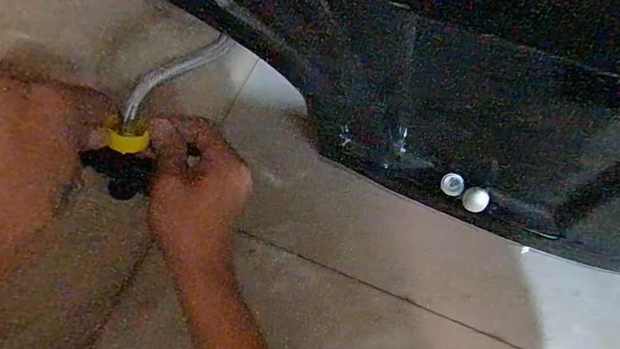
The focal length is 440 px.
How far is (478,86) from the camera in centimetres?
45.6

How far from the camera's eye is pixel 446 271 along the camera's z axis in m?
0.475

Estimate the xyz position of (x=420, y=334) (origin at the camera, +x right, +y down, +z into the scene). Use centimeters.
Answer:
(11.9, 17.1, 44.7)

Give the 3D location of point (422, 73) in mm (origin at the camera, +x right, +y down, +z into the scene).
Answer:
(122, -107, 466)

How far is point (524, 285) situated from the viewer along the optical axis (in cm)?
44.7

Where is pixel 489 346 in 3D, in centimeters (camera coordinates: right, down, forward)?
(19.3, 18.4, 43.9)

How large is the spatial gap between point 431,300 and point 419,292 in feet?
0.052

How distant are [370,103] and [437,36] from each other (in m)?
0.097

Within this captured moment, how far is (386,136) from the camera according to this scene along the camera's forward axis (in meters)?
0.483

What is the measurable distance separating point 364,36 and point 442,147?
0.144 meters

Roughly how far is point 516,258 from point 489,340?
0.095 m

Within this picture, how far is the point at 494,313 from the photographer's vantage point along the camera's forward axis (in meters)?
0.449

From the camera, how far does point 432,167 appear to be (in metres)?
0.477

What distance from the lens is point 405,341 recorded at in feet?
1.470

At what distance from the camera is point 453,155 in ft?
1.542

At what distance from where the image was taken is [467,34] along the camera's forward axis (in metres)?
0.451

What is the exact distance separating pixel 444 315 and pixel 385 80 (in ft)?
0.868

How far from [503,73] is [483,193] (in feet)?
0.414
